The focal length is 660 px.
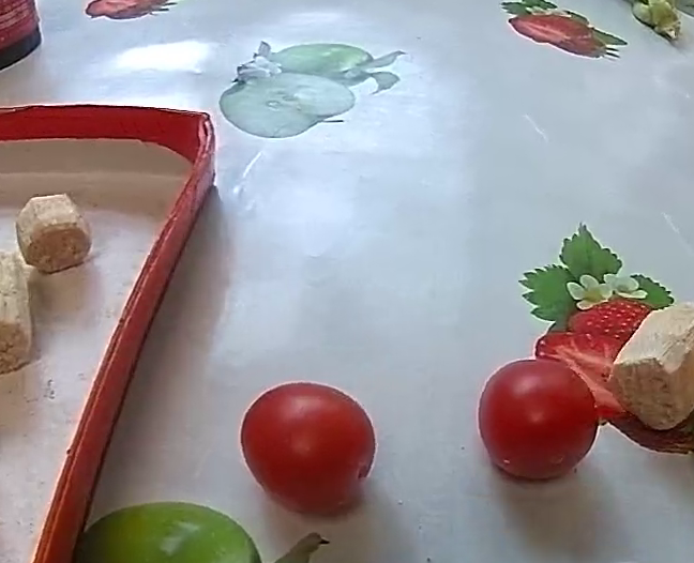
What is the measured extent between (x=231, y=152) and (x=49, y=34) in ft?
0.656

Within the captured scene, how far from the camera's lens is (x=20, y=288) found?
18.9 cm

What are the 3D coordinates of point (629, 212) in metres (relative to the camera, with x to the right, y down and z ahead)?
(0.114, -0.032, 0.255)

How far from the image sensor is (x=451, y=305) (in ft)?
0.703

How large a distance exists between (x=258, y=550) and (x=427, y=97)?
222mm

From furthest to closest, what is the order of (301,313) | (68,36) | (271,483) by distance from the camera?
(68,36) → (301,313) → (271,483)

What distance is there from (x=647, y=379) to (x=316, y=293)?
107 millimetres

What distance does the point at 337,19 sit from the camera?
364mm

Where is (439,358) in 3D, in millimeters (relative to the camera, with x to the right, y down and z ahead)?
(28, 23, 199)

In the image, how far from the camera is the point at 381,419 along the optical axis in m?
0.184

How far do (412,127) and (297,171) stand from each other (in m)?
0.059

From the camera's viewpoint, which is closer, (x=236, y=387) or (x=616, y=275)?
(x=236, y=387)

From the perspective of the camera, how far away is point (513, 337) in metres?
0.206

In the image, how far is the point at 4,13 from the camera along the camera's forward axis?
12.56 inches

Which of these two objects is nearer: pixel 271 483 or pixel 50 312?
pixel 271 483

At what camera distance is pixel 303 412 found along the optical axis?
154 mm

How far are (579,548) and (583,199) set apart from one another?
0.493ft

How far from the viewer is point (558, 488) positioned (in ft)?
0.554

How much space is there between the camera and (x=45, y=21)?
38.1 cm

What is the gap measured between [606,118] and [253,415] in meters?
0.240

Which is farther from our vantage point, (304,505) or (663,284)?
(663,284)

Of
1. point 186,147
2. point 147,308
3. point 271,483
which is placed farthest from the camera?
point 186,147

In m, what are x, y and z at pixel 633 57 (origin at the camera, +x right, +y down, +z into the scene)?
(0.168, -0.146, 0.365)
